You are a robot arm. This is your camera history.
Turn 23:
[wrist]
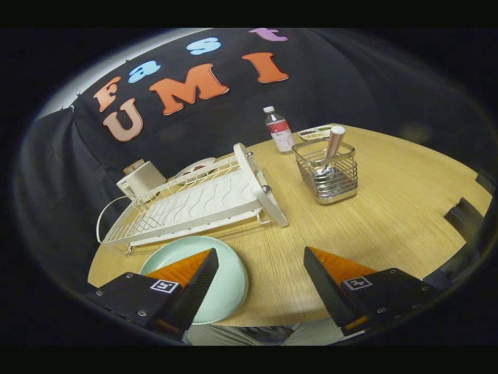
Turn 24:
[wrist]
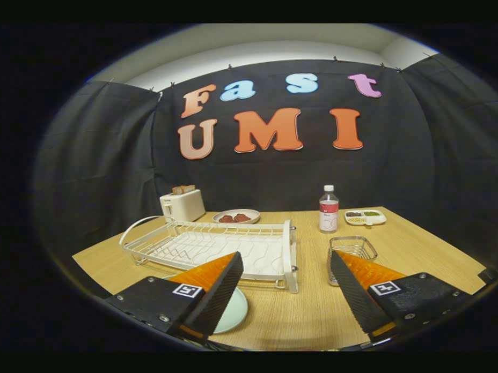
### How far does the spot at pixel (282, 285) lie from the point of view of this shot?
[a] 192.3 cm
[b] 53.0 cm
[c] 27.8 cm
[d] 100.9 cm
[c] 27.8 cm

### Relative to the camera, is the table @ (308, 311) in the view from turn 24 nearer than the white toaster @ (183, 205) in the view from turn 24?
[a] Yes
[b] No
[a] Yes

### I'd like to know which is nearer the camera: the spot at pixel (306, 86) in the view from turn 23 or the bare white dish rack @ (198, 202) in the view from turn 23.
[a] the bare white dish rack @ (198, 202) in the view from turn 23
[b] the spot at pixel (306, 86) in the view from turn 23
[a] the bare white dish rack @ (198, 202) in the view from turn 23

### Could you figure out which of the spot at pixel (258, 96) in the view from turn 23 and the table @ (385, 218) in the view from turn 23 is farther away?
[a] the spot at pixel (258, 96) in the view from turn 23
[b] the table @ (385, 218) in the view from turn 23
[a] the spot at pixel (258, 96) in the view from turn 23

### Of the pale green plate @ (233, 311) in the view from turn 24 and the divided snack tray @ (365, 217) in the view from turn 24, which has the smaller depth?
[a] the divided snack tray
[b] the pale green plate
[b] the pale green plate

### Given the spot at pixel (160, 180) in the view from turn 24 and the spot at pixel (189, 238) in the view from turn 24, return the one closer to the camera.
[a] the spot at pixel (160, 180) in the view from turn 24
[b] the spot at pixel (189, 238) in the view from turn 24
[b] the spot at pixel (189, 238) in the view from turn 24

